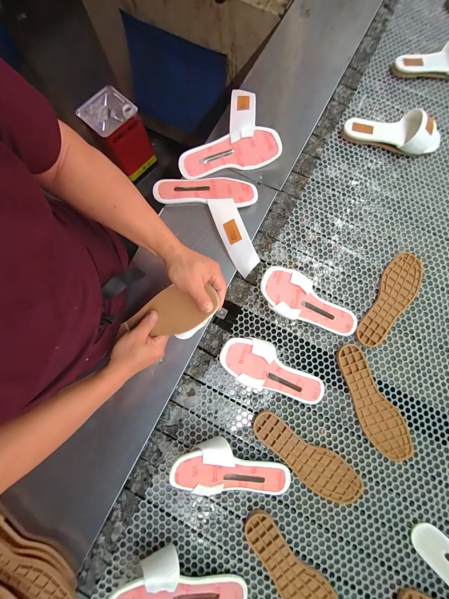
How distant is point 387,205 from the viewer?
572 mm

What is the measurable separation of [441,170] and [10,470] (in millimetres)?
1082

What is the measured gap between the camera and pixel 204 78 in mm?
992

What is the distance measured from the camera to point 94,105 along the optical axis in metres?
1.13

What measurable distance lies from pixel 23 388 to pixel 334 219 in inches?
26.37

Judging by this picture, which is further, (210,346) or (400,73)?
(400,73)

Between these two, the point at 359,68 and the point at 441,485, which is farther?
the point at 359,68

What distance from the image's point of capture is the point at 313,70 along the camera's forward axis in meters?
0.65

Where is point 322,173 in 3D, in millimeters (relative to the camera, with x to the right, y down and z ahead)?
(263, -341, 589)

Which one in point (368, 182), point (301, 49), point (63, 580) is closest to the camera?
point (63, 580)

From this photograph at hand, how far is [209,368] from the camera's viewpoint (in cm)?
50.7

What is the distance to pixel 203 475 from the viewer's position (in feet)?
1.39

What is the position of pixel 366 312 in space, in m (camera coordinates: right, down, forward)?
(0.341, 0.031, 0.525)

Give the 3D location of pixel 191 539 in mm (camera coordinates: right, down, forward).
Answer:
(-68, 500, 454)

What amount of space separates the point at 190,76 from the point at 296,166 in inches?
33.82

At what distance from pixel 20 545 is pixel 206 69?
1.60m

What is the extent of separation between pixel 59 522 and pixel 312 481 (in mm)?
546

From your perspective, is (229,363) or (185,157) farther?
(185,157)

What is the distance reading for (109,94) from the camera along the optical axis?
1.13 m

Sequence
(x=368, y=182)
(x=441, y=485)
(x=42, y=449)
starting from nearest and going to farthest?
(x=42, y=449)
(x=441, y=485)
(x=368, y=182)

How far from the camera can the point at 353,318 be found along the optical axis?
1.679ft

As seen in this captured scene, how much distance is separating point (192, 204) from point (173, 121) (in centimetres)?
104.9

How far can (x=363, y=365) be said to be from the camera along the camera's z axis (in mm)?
500
